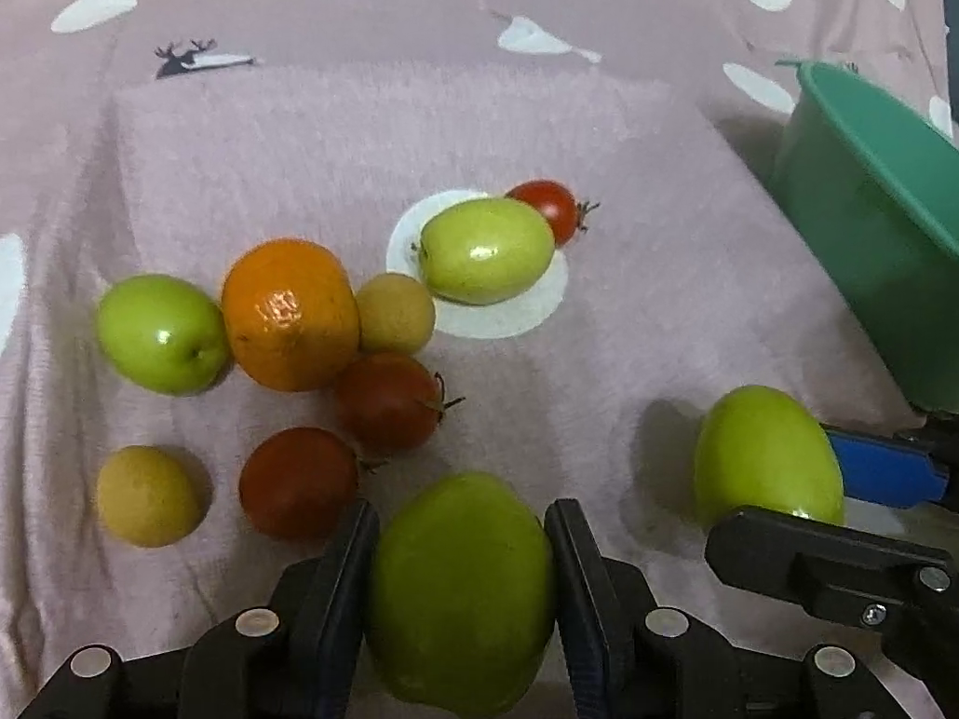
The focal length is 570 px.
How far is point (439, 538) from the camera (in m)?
0.097
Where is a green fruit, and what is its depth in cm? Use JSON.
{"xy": [463, 597], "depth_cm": 8.8}
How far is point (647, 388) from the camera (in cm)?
18.4
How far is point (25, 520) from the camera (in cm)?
10.7
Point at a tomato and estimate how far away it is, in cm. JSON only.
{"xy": [547, 210], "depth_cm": 20.3}
